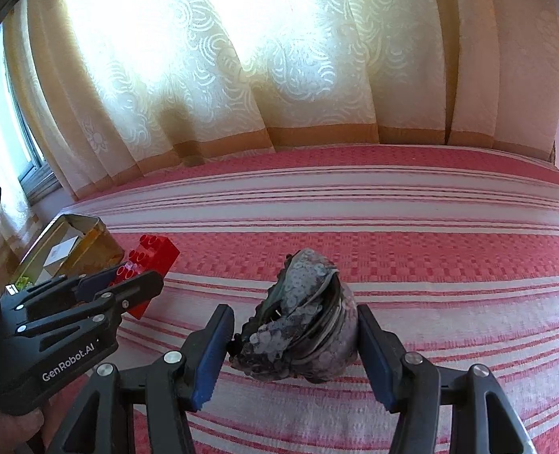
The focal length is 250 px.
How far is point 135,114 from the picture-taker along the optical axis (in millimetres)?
312

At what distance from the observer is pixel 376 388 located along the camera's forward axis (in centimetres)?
6.9

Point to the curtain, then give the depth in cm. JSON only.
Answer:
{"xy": [289, 71], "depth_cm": 26.8}

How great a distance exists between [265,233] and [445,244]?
0.15 m

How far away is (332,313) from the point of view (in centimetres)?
9.3

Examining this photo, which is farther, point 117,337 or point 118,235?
point 118,235

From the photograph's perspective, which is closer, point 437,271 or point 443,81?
point 437,271

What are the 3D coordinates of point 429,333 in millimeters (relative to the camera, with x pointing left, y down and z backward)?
(-89, 62, -116)

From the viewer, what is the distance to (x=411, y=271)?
15.3cm

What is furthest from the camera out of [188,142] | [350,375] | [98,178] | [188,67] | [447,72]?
[98,178]

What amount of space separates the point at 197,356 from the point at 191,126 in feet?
1.17

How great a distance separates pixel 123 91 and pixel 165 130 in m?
0.11

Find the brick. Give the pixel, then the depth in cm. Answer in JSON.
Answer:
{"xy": [149, 262], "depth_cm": 15.8}

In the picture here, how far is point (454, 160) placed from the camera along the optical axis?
25.3 cm

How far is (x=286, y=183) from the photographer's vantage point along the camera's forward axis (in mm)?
276

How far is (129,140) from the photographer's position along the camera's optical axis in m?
0.35

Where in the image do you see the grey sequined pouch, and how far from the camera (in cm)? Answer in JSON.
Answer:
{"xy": [301, 322], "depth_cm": 9.3}

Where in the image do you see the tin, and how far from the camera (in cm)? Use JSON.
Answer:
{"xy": [89, 246], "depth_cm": 19.8}

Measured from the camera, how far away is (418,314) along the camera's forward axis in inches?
5.03

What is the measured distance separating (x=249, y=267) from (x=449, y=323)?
15.1 cm

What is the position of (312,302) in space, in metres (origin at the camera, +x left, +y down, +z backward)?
(-0.014, 0.031, -0.098)
